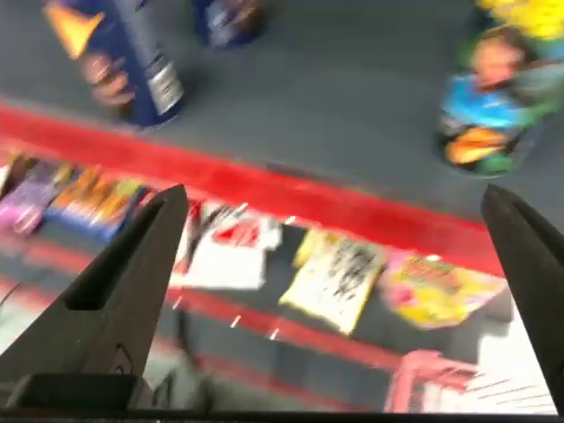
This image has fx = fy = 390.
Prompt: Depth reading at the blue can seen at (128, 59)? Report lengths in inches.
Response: 10.6 in

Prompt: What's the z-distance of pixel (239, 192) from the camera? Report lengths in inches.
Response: 12.6 in

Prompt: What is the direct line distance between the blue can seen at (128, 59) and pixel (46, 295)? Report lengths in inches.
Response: 25.9 in

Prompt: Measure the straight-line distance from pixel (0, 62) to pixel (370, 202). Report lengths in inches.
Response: 15.9 in

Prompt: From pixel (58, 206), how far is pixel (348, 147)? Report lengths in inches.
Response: 26.7 in

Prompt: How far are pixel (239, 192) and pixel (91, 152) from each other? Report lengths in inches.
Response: 5.7 in

